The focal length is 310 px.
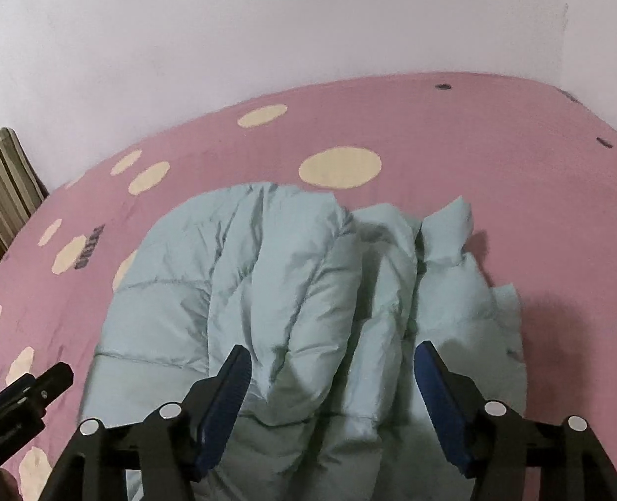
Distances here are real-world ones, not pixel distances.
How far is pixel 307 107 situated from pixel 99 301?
0.495m

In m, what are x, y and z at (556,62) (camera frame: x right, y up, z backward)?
(0.564, 0.467, -0.438)

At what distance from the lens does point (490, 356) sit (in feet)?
0.477

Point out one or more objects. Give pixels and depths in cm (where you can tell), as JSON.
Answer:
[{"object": "pale blue quilted puffer jacket", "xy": [280, 288]}, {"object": "pink spotted bed", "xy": [551, 219], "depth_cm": 24.8}]

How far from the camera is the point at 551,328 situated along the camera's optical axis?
181 mm

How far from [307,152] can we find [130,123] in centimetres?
57.6

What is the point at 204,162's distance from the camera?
512mm

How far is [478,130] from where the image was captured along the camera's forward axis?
0.382m

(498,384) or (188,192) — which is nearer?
(498,384)

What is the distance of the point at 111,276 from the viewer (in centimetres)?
37.6

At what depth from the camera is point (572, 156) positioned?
1.007ft

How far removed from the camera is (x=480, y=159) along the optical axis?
13.18 inches

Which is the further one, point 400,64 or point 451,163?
point 400,64

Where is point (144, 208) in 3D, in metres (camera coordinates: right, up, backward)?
(-0.282, 0.075, -0.471)

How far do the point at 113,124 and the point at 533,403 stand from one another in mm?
991

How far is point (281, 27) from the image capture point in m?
0.511

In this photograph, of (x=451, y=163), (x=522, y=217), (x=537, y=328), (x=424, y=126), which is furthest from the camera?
(x=424, y=126)

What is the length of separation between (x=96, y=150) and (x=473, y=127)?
962mm
